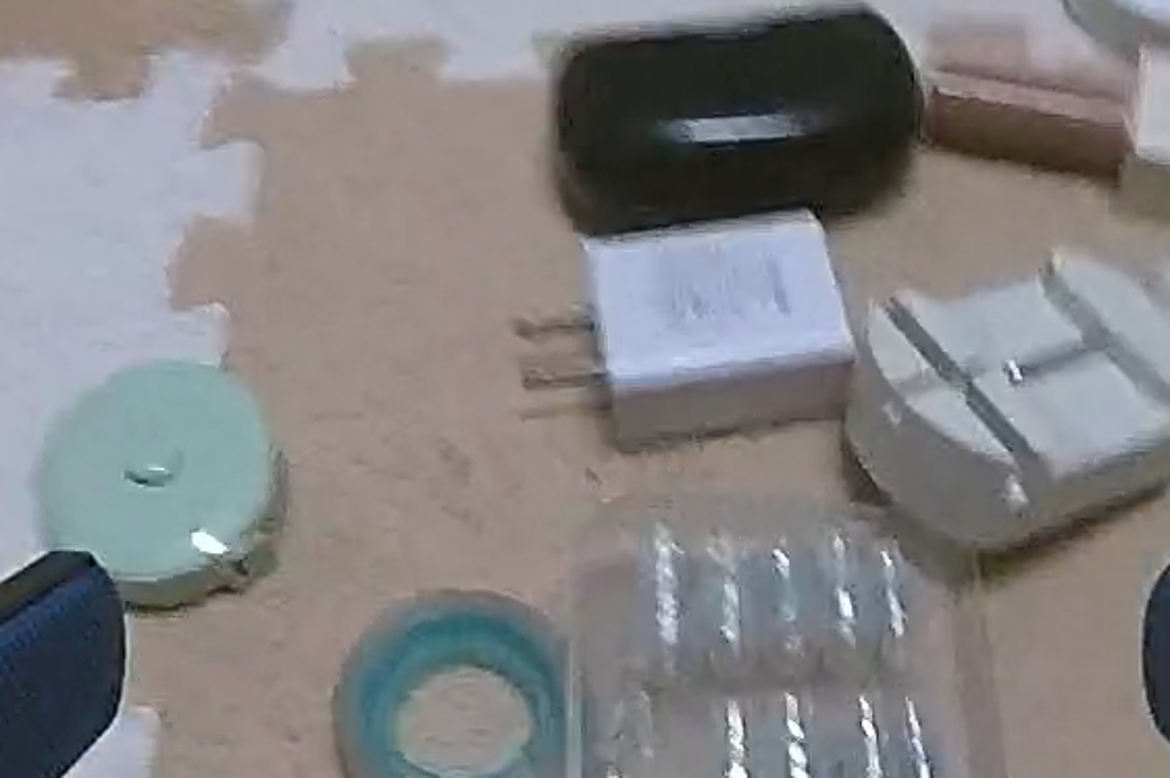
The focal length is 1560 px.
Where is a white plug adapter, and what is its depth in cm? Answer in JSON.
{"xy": [713, 321], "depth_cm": 28.9}
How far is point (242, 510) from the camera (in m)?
0.278
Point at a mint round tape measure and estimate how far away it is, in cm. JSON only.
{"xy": [159, 485], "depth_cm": 28.1}
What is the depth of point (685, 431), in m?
0.296
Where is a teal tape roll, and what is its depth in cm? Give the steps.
Pixel: (444, 712)
Opposite edges: (334, 721), (563, 721)
Size in pixels = 563 - 334 = 229 px
Actual size ≈ 3.9 cm
Depth = focal length * actual size / size in pixels = 1560 * 3.9 / 229 = 26.6 cm
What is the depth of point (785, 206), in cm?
32.7
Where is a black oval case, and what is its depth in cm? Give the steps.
Pixel: (738, 111)
Opposite edges: (553, 136), (926, 105)
Size in pixels = sqrt((926 - 553)^2 + (136 - 105)^2) = 374 px
Actual size ≈ 7.9 cm
Depth = focal length * actual size / size in pixels = 1560 * 7.9 / 374 = 33.0 cm
